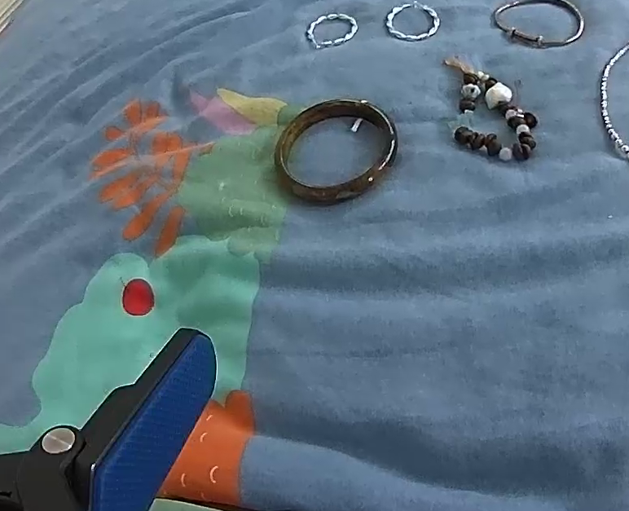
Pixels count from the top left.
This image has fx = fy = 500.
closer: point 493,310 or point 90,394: point 493,310
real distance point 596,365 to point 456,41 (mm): 251
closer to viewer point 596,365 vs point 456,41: point 596,365
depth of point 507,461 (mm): 186
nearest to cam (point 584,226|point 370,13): point 584,226
